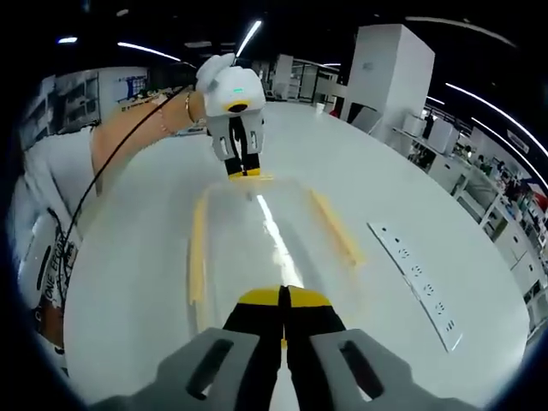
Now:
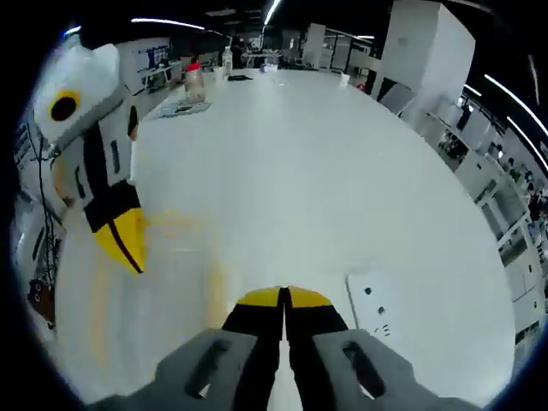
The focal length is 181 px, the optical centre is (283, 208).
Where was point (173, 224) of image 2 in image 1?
[235, 209]
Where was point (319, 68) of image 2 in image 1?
[288, 99]
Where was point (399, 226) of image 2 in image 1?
[391, 203]
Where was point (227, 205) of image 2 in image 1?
[276, 195]
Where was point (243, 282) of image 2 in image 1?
[310, 238]
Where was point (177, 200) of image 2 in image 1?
[231, 194]
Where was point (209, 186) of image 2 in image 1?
[255, 184]
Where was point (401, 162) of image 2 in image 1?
[380, 166]
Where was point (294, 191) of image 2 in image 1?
[318, 185]
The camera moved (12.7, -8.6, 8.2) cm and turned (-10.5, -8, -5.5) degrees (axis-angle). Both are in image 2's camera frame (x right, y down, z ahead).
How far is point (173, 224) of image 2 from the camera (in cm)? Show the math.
Same point in image 1: (235, 209)
Lens distortion: too large to triangulate
Estimated depth ≈ 23.3 cm
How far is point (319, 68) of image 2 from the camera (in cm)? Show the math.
Same point in image 1: (288, 99)
Lens distortion: too large to triangulate
Estimated depth ≈ 460.8 cm
